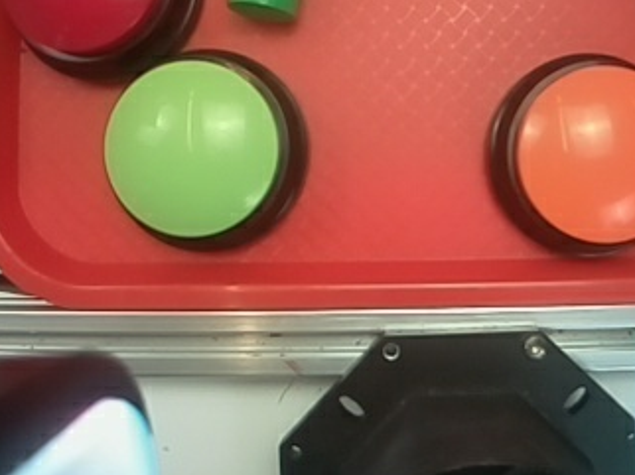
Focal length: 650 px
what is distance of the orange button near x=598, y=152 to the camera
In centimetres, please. I'd say 26.2 cm.
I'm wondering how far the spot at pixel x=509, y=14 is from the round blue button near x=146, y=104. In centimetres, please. I don't see any round blue button in this image.
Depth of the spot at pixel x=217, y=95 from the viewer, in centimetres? About 28.4 cm from the camera.
